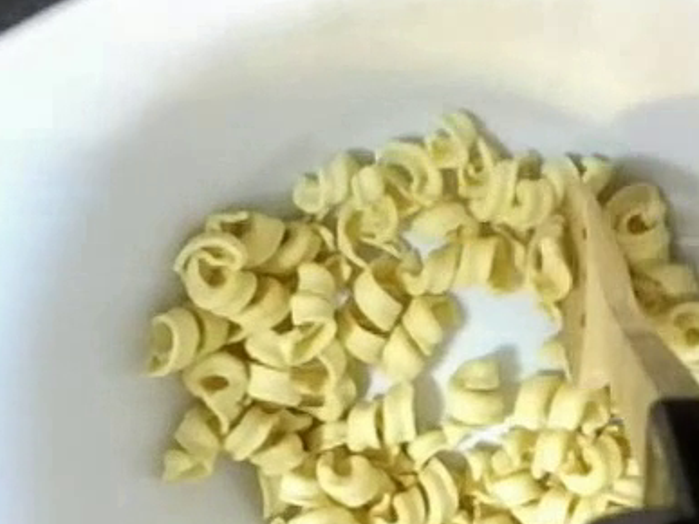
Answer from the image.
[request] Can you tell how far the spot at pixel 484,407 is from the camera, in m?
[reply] 0.417 meters.
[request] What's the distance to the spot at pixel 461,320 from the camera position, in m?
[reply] 0.423 meters.
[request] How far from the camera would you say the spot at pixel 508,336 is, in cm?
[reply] 42.1 centimeters.
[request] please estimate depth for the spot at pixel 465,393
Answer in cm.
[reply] 41.9 centimeters.
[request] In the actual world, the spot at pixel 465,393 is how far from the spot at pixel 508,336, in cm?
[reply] 2.3 centimeters.
